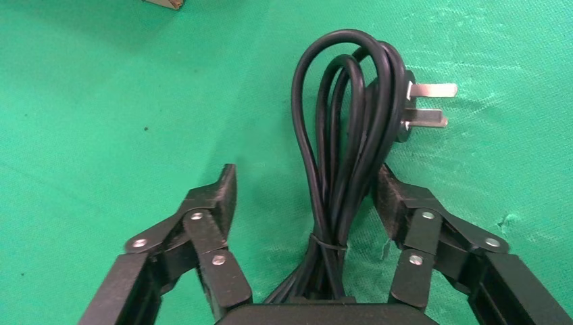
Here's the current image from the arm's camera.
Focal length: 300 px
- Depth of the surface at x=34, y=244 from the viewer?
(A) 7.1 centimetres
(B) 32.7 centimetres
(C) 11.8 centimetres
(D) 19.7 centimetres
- (D) 19.7 centimetres
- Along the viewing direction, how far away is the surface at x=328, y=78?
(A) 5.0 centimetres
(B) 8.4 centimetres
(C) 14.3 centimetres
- (C) 14.3 centimetres
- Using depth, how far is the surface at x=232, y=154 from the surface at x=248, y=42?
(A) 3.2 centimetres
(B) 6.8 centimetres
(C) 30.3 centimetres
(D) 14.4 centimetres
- (B) 6.8 centimetres
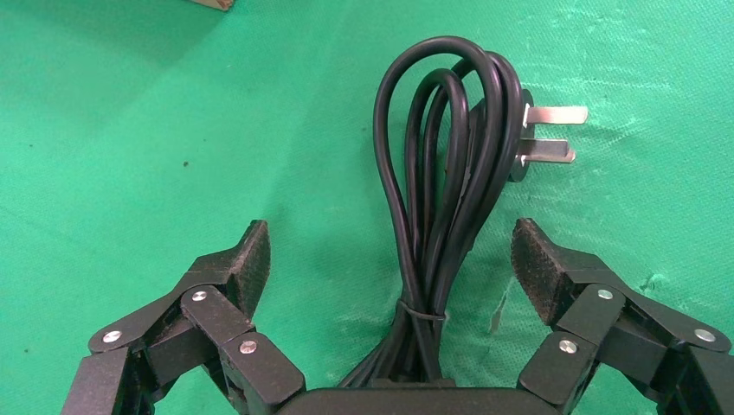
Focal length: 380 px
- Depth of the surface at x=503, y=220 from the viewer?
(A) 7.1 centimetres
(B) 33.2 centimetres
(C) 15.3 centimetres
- (C) 15.3 centimetres
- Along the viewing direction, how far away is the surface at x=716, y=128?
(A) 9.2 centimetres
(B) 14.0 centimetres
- (B) 14.0 centimetres
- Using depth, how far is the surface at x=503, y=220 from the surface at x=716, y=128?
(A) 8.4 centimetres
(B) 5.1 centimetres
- (A) 8.4 centimetres
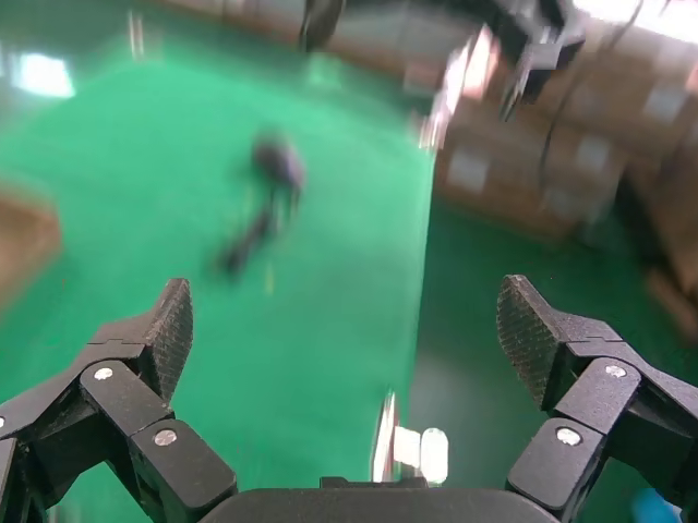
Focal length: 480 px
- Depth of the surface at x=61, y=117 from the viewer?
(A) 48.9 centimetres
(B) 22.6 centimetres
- (A) 48.9 centimetres
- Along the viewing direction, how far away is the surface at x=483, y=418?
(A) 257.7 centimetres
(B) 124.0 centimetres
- (B) 124.0 centimetres
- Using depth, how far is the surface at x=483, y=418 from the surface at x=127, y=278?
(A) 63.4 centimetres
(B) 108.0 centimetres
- (B) 108.0 centimetres
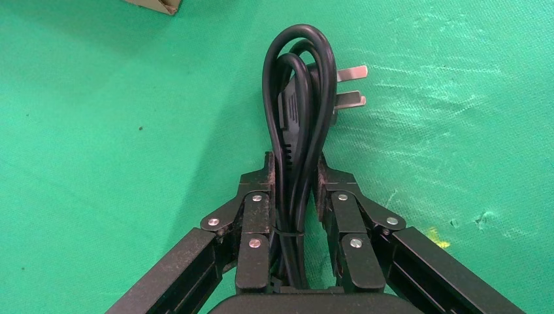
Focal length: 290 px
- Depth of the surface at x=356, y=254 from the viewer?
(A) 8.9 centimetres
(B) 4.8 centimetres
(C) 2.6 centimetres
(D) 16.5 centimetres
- (A) 8.9 centimetres
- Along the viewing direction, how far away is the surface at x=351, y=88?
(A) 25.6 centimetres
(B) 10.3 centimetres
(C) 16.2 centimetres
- (C) 16.2 centimetres
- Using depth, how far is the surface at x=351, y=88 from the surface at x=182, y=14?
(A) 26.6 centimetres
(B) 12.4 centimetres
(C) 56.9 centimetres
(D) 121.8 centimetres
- (B) 12.4 centimetres
